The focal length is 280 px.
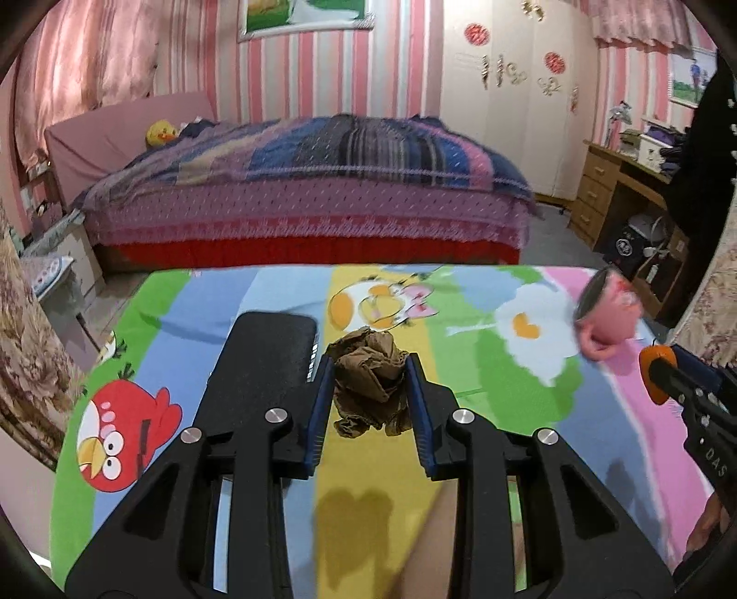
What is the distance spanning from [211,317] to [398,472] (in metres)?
0.229

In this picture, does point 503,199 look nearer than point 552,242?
Yes

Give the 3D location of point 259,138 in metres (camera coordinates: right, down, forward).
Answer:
(-0.534, -0.758, 1.170)

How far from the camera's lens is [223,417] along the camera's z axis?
17.1 cm

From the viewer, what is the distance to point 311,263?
1044 mm

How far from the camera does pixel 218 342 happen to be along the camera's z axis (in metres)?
0.241

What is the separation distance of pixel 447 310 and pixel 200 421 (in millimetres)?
244

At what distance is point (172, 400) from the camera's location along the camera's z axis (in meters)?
0.188

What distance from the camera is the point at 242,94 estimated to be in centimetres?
213.6

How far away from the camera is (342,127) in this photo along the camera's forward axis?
4.054 ft

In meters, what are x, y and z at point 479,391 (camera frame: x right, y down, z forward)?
(0.091, 0.081, 0.212)

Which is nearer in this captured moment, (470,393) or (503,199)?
(470,393)

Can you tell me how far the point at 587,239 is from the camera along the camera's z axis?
1604mm

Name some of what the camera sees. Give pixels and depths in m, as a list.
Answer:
- cartoon-print bench (276,295): 0.293 m
- black case (262,363): 0.211 m
- crumpled brown paper wad (371,387): 0.106 m

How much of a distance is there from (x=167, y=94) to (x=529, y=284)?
9.478ft

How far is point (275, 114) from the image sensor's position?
2.315 meters

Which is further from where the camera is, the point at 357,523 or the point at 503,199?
the point at 503,199

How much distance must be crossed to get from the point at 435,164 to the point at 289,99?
7.350ft
